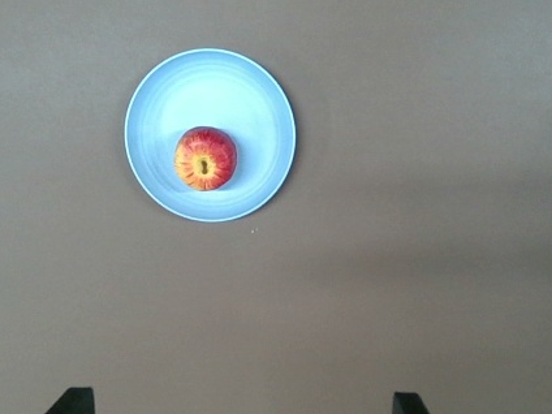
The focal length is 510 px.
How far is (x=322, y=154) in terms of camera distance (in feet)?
2.02

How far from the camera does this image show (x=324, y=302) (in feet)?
2.13

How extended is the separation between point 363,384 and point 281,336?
0.429ft

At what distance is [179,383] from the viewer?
0.67 m

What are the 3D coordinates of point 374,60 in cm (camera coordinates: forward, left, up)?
(59.6, -11.5, 17.0)

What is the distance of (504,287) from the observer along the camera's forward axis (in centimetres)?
64.3

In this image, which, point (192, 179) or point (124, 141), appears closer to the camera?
point (192, 179)

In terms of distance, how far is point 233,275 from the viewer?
2.115 ft

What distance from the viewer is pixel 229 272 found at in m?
0.64

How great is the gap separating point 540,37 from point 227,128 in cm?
37.9

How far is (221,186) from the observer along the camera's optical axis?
61.5 centimetres

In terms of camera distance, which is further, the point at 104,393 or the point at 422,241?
the point at 104,393

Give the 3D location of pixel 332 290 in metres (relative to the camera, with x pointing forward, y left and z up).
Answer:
(0.646, -0.073, -0.109)

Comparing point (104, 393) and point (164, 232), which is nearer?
point (164, 232)

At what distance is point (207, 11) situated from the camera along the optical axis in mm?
589

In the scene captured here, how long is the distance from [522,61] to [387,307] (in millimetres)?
338

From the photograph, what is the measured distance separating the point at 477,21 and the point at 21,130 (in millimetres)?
555

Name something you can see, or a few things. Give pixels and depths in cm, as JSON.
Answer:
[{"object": "apple", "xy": [207, 159], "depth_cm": 55.4}, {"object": "blue plate", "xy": [245, 108], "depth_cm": 60.2}]
